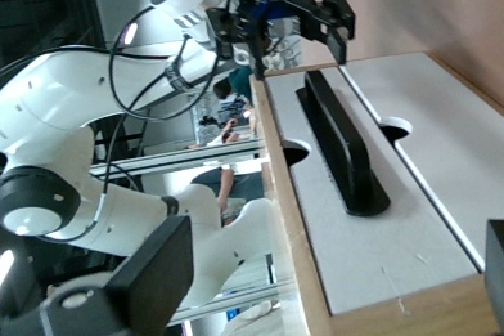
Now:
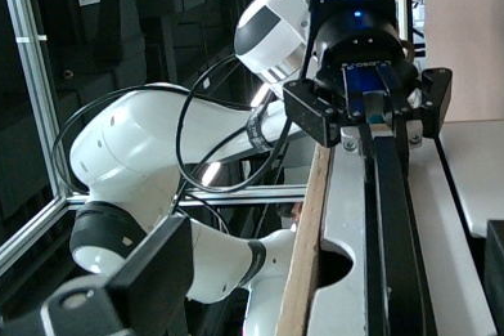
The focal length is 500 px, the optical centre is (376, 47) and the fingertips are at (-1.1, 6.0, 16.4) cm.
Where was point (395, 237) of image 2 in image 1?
[341, 120]
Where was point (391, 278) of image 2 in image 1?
[347, 137]
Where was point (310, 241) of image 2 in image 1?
[276, 141]
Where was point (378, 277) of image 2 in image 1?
[337, 141]
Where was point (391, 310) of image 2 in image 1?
[351, 153]
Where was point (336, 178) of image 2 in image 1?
[278, 103]
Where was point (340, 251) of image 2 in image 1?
[296, 146]
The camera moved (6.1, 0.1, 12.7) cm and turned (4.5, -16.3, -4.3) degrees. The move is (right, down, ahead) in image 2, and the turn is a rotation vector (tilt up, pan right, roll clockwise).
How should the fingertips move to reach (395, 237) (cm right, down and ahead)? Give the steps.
Same point in image 1: (341, 120)
Lens distortion: small
Without the rotation = (341, 120) rotated by (-4.5, 16.3, 4.3) degrees = (478, 165)
Shift in x = 478 − 395 = 83 px
Pixels from centre = 478 − 376 = 102 px
Depth = (focal length × move right − pixels from centre × move ahead) / shift = (500 × 6.1 − 102 × 12.7) / 83 = (3050 − 1295.4) / 83 = 1754.6 / 83 = 21.1 cm
Right of the camera = (x − centre x) × depth / focal length = (395 − 376) × 21.1 / 500 = 0.8 cm
Down from the camera = (y − centre y) × depth / focal length = (237 − 47) × 21.1 / 500 = 8.0 cm
From the fingertips = (right, down, depth) − fingertips = (0.8, 8.0, 21.1) − (-1.1, 6.0, 16.4) = (1.9, 2.0, 4.7) cm
Would the fingertips close on that exact spot? no
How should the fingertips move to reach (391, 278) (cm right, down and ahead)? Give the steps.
Same point in image 1: (347, 137)
Lens distortion: small
Without the rotation = (347, 137) rotated by (-4.5, 16.3, 4.3) degrees = (483, 184)
Shift in y = 184 − 278 = -94 px
Pixels from centre = 184 − 47 = 137 px
Depth = (focal length × move down − pixels from centre × move ahead) / shift = (500 × 0.1 − 137 × 12.7) / (-94) = (50 − 1739.9) / (-94) = -1689.9 / (-94) = 18.0 cm
Right of the camera = (x − centre x) × depth / focal length = (391 − 376) × 18.0 / 500 = 0.5 cm
Down from the camera = (y − centre y) × depth / focal length = (278 − 47) × 18.0 / 500 = 8.3 cm
From the fingertips = (right, down, depth) − fingertips = (0.5, 8.3, 18.0) − (-1.1, 6.0, 16.4) = (1.6, 2.3, 1.6) cm
Would the fingertips close on that exact spot? no
